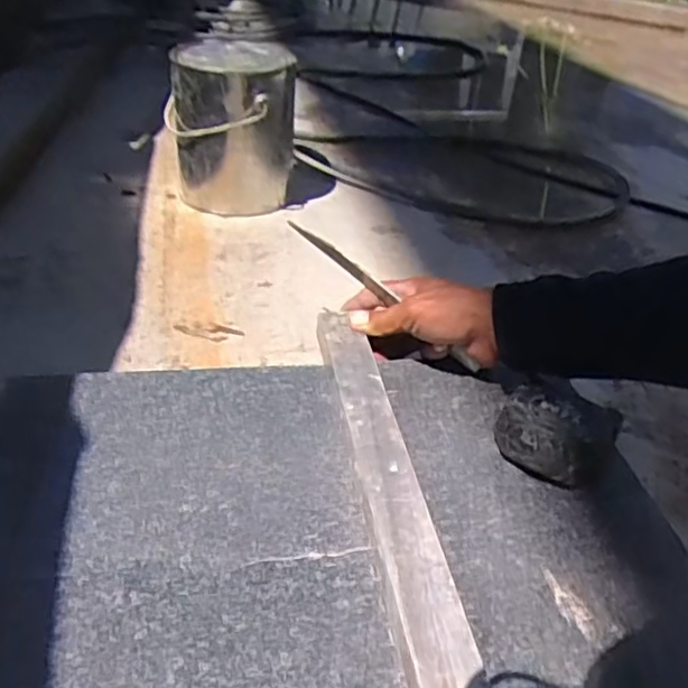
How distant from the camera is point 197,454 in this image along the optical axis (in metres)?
0.52

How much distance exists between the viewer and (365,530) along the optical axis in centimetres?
46.8

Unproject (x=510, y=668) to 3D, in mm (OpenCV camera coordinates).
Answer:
(95, 185, 397)

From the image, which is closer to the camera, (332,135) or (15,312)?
(15,312)

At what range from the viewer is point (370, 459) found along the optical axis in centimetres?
49.0

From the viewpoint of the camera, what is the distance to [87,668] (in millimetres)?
379

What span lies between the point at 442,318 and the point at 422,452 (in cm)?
11.4

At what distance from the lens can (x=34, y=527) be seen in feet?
1.49

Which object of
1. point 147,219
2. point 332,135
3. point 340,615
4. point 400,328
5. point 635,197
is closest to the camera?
point 340,615

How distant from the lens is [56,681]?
0.37 metres

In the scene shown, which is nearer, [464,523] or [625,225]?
[464,523]

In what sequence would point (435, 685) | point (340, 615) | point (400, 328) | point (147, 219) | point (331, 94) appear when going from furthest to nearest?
point (331, 94) > point (147, 219) > point (400, 328) > point (340, 615) > point (435, 685)

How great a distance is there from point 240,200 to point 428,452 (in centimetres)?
56.3

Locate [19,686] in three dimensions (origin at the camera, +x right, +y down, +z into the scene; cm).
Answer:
(-17.2, 18.1, 36.8)

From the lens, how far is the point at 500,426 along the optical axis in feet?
1.71

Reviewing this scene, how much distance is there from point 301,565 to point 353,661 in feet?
0.23

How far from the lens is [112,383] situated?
0.58 metres

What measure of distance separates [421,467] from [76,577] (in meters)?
0.25

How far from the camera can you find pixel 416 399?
588 millimetres

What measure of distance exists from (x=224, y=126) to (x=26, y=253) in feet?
0.95

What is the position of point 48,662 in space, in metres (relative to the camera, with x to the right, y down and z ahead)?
(-0.162, 0.175, 0.380)

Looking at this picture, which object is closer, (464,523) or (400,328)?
(464,523)

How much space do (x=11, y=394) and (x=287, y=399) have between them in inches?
8.73
